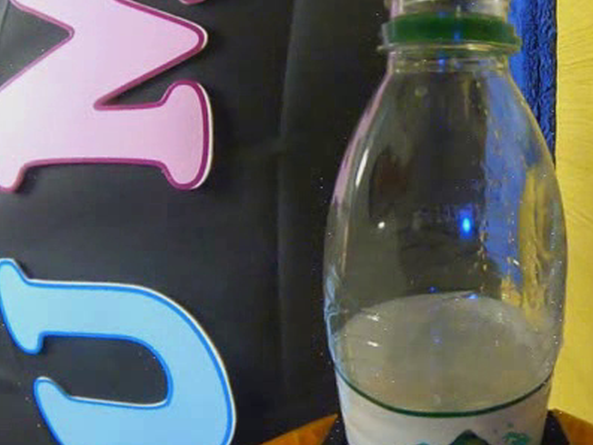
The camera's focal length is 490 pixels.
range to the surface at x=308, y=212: 48.3 cm.
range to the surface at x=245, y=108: 45.9 cm.
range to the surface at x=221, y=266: 49.3 cm.
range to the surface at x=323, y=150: 46.9 cm.
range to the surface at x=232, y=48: 44.6 cm.
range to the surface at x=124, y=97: 45.5 cm.
